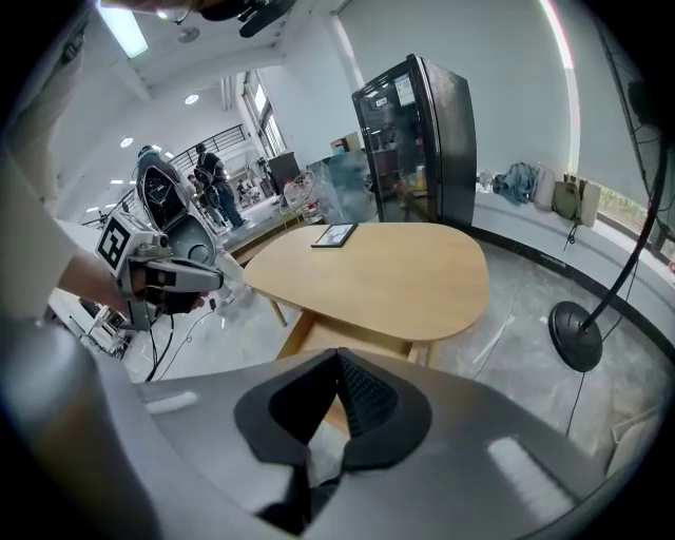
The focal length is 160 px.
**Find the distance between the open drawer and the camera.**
19.2 inches

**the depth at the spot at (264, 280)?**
24.3 inches

